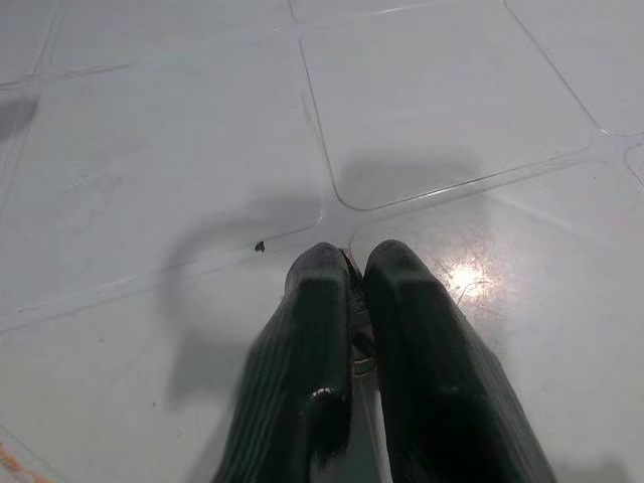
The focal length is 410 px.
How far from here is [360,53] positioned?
177mm

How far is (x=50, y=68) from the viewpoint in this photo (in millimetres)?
174

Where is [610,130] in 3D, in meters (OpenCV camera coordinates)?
(0.106, -0.039, 0.150)

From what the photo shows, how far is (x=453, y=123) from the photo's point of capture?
152 mm

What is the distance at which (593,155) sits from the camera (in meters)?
0.14

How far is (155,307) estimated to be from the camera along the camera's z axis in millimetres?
114

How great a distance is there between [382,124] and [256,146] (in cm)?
4.7

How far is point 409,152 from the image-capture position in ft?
0.47

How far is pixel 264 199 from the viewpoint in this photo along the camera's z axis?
0.13m

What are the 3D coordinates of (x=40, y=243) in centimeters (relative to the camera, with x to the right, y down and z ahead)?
(-8.7, 0.2, 12.7)

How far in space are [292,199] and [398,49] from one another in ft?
0.31

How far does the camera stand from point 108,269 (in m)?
0.12

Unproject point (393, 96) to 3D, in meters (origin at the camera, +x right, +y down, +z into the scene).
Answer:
(0.029, -0.055, 0.161)

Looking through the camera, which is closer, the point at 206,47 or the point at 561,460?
the point at 561,460

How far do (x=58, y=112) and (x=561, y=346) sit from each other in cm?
18.8

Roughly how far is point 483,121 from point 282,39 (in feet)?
0.31

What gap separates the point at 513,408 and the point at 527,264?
5.7 centimetres

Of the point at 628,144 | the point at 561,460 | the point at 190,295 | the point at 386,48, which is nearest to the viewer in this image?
the point at 561,460

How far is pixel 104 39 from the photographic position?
0.608ft

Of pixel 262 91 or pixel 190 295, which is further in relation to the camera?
pixel 262 91

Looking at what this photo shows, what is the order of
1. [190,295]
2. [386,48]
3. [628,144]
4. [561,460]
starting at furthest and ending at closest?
[386,48] > [628,144] > [190,295] > [561,460]

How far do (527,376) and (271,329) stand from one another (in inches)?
2.72

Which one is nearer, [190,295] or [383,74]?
[190,295]
